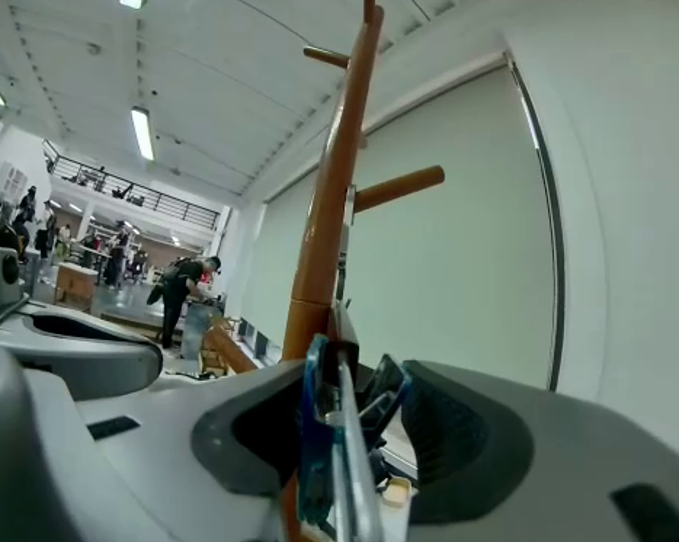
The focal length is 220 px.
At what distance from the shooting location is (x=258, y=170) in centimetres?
325.5

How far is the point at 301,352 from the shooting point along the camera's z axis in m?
0.16

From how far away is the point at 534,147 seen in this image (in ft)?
2.03

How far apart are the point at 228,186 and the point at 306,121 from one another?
2.73m

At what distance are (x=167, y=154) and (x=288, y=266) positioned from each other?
124.02 inches

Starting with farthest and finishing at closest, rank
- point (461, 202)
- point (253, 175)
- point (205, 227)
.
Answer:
point (205, 227)
point (253, 175)
point (461, 202)

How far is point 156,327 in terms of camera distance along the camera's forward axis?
333.9 cm

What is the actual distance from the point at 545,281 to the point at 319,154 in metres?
2.19

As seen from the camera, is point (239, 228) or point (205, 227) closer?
point (239, 228)

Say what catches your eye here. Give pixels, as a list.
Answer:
- clip (332, 471)

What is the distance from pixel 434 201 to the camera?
1.00 m

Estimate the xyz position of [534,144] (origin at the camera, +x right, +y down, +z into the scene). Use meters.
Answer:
(0.792, -0.511, 0.617)

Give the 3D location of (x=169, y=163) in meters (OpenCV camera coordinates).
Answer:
(-3.113, -1.881, 3.192)

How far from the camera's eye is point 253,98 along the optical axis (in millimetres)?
1761

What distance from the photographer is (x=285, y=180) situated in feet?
9.16

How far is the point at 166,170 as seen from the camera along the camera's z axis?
3.02 meters

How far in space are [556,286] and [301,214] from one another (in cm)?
217.3

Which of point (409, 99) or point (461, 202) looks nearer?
point (461, 202)
